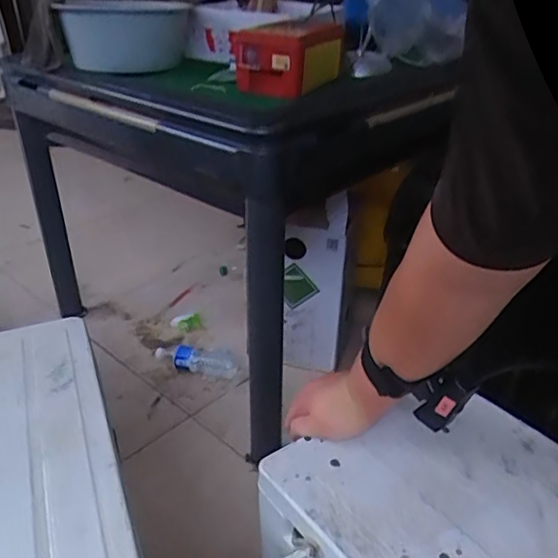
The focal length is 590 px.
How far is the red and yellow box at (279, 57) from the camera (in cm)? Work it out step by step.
Opposite edges: (231, 50), (343, 50)
Physical size ~ 21.5 cm
Size in the image = 343 - 231 = 112 px
Distance from the camera = focal length * physical size / size in the image = 590 * 21.5 / 112 = 113.3 cm
